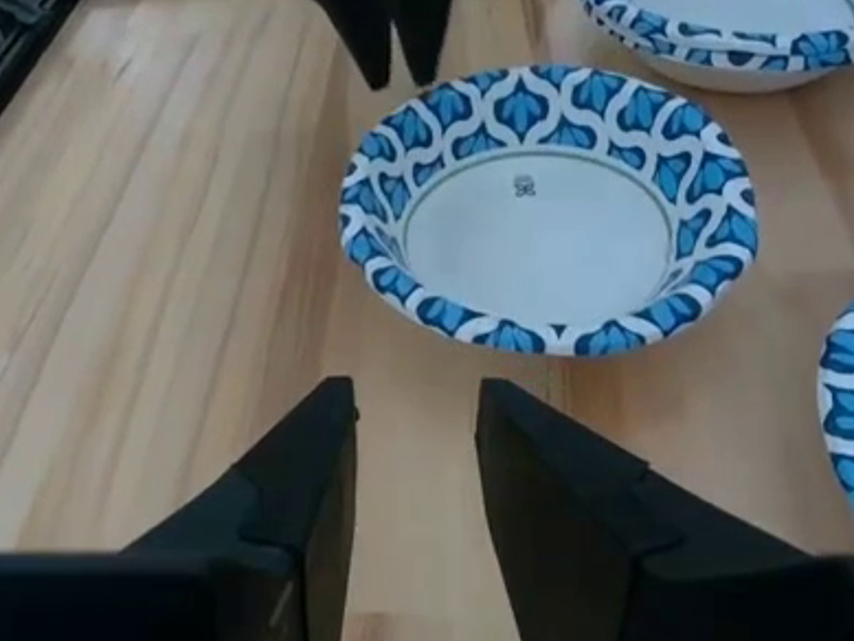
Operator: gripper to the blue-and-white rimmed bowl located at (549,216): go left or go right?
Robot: right
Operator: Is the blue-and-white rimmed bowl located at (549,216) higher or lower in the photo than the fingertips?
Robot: Higher
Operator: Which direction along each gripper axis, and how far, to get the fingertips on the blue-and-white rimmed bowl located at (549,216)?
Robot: 7.9 cm right, 3.0 cm down and 24.6 cm forward
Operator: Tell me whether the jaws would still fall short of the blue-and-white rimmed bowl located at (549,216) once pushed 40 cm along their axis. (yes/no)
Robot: No
